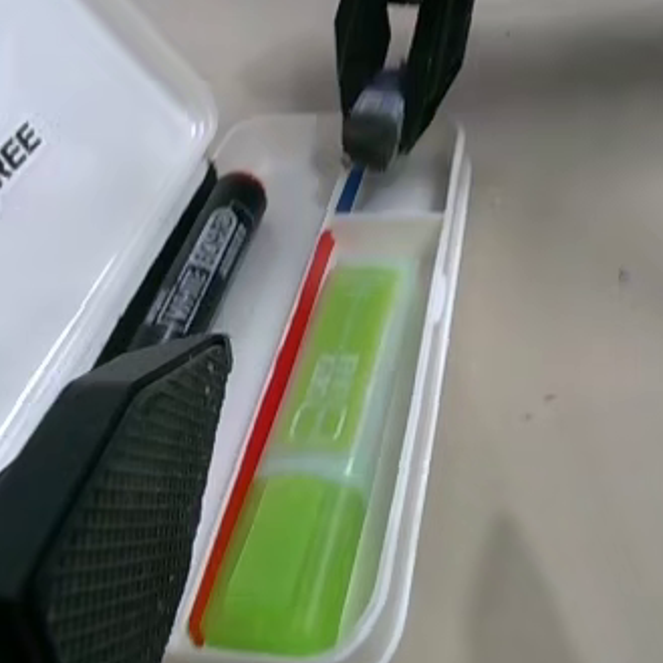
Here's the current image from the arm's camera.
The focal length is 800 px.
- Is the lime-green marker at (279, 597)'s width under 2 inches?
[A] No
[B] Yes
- [B]
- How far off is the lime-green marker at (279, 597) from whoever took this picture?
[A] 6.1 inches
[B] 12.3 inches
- [A]
